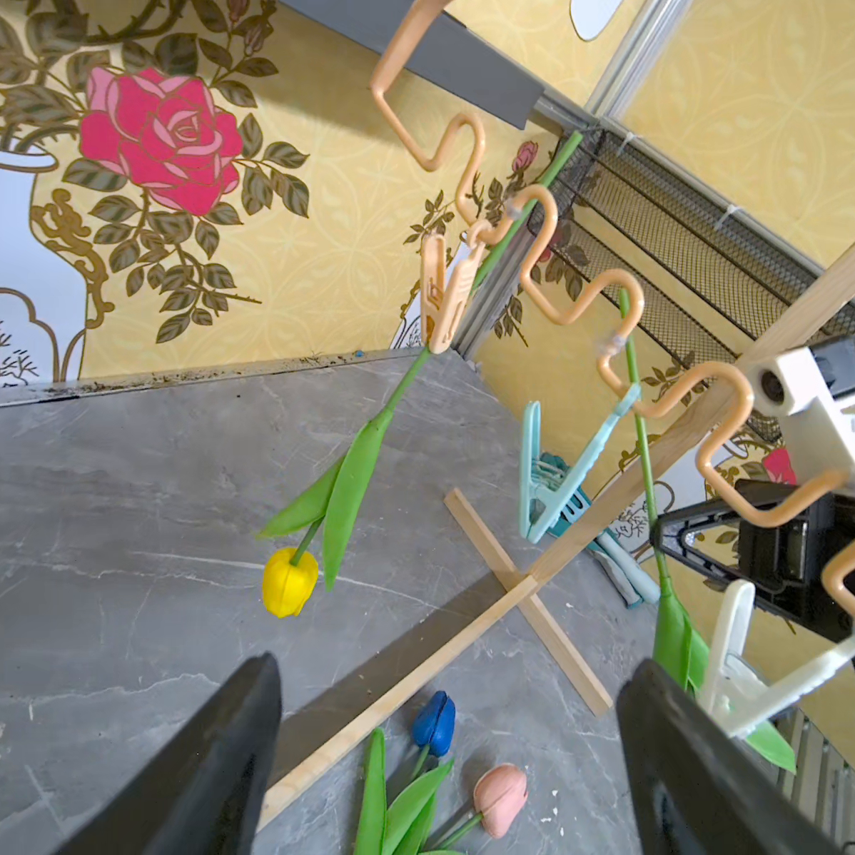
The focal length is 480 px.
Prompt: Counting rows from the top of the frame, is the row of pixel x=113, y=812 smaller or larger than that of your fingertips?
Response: Larger.

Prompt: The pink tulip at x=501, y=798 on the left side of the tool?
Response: No.

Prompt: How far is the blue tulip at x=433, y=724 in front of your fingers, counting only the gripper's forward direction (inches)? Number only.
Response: 7

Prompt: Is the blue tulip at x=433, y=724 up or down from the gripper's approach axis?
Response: down

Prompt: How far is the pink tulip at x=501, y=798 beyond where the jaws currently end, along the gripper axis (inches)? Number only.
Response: 6

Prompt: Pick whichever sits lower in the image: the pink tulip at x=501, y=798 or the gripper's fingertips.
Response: The pink tulip at x=501, y=798.

